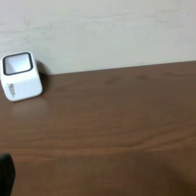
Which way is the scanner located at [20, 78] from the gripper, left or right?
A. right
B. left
B.
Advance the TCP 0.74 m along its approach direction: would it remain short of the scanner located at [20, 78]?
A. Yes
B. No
B.
